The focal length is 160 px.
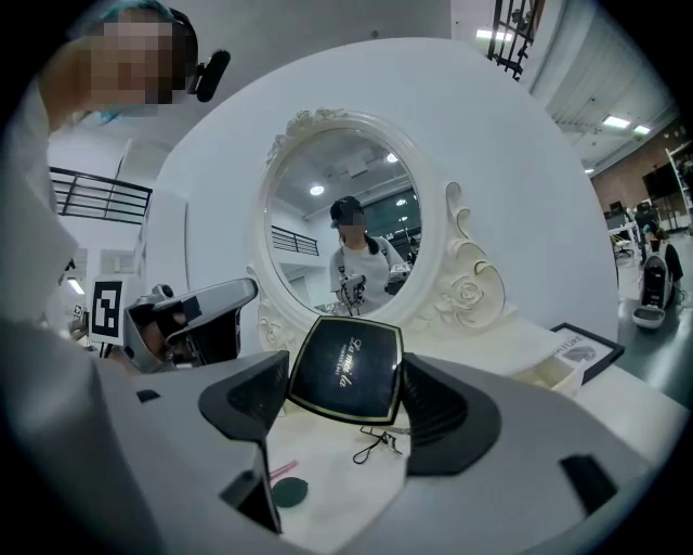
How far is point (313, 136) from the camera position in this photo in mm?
436

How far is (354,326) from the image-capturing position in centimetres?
11.0

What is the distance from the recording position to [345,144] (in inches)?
16.69

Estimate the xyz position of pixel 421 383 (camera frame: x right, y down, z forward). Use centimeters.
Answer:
(4.0, 5.9, 7.5)

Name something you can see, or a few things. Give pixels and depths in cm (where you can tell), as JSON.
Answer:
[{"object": "small green disc", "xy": [289, 493]}, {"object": "black makeup case", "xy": [344, 366], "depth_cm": 9.8}]

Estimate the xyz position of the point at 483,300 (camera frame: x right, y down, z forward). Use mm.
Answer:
(282, 56, 282)

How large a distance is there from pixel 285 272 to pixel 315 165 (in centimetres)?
36.0

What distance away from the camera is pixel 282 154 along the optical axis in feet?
1.502

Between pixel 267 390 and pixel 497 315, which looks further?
pixel 497 315

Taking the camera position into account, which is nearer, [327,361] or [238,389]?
[238,389]

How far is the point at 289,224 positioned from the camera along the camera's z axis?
0.510 meters

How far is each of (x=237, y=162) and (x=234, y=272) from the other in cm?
51.3

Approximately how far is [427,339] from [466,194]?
1.077 ft

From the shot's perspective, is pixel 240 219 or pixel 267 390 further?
pixel 240 219

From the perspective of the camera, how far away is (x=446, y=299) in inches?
12.24

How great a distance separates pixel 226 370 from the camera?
0.063m

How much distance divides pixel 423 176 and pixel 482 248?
7.99 inches

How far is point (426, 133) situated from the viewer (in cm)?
31.3
